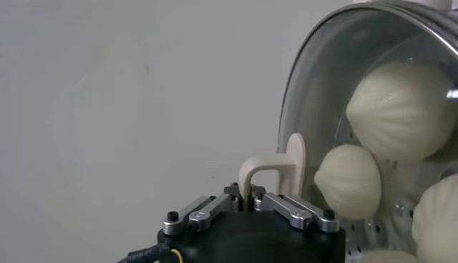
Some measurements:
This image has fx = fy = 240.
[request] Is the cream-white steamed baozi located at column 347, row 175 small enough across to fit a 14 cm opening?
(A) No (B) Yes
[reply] B
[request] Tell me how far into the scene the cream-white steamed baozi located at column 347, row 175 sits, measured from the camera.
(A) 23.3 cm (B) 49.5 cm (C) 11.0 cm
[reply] A
